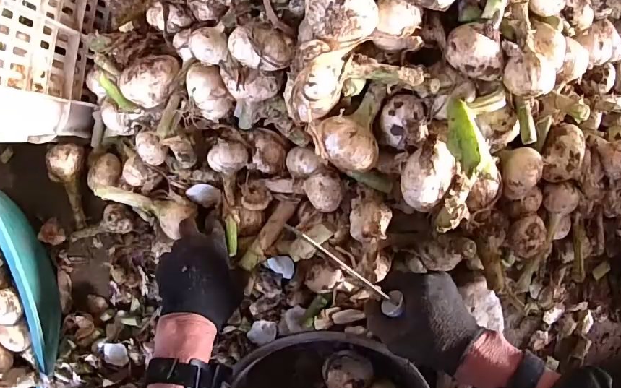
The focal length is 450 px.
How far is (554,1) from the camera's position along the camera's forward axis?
32.4 cm

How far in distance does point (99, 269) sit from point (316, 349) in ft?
1.035

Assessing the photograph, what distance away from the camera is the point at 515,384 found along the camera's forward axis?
0.317 metres

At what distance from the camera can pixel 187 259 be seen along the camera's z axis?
16.75 inches

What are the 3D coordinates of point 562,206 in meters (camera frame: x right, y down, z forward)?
(0.283, 0.015, 0.439)

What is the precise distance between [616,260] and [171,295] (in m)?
0.608

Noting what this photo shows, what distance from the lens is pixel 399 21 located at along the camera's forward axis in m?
0.335

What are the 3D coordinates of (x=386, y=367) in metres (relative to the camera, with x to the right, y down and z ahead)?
(0.099, 0.213, 0.514)

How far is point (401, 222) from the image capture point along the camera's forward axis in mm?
498

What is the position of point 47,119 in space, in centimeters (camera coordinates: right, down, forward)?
(-29.6, -8.5, 43.7)

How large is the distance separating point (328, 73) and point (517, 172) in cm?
21.3

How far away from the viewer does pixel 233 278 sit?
454mm

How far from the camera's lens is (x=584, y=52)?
0.391 meters

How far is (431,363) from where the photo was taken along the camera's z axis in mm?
363

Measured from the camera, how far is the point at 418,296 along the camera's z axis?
0.376m
